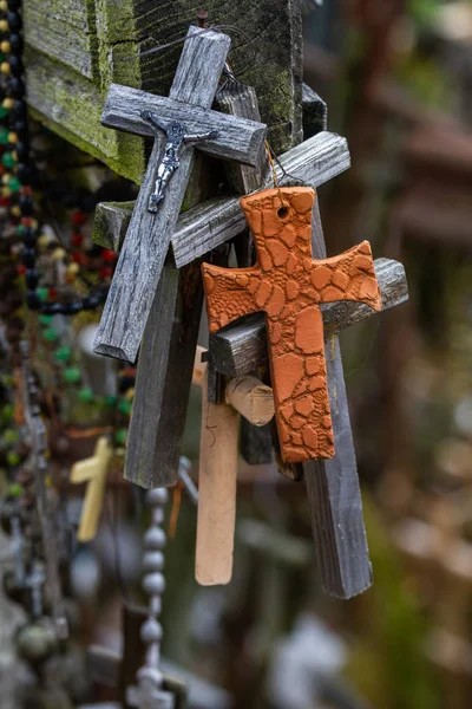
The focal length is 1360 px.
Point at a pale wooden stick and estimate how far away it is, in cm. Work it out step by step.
Location: (216, 490)
Endpoints: (207, 372), (214, 583)
Size in the image = √((214 − 207)² + (583 − 372)²) = 211 px
Actual size ≈ 10.8 cm
Distance from the camera = focal length × actual size ÷ size in the image = 1360 × 10.8 ÷ 211 = 69.6 cm
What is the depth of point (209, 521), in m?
0.696
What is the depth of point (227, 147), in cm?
59.6
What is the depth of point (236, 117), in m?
0.601
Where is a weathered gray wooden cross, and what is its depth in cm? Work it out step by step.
Location: (248, 351)
Endpoints: (227, 106), (329, 592)
Size in the image = √((329 − 227)² + (592 − 106)²) = 497 px
Actual size ≈ 23.4 cm
Distance from the camera = focal length × actual size ÷ size in the image = 1360 × 23.4 ÷ 497 = 64.0 cm
